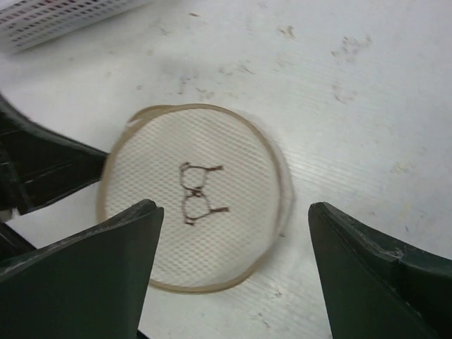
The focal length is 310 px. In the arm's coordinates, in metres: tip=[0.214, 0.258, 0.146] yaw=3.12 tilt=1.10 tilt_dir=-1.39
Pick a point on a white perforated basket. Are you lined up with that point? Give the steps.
White perforated basket: pixel (8, 25)
Going straight down, the gripper lands at: (294, 217)
Offset right in the image ≈ -0.342 m
Offset up in the image ≈ 0.242 m
Image right, in the arm's axes = (cos(yaw), sin(yaw)) = (cos(3.12), sin(3.12)) = (-1.000, 0.022)
Image up, in the arm's axes = (-sin(yaw), cos(yaw)) = (-0.022, -1.000)
Move = offset right * image right + offset up * image up = -0.342 * (-1.000, 0.022) + 0.242 * (-0.022, -1.000) = (0.337, -0.250) m
New position = tip + move = (0.214, 0.258) + (0.337, -0.250) = (0.551, 0.008) m
Length of the move = sqrt(0.337^2 + (-0.250)^2) = 0.420 m
Lined up (within 0.02 m)? 0.420 >= 0.02, so no
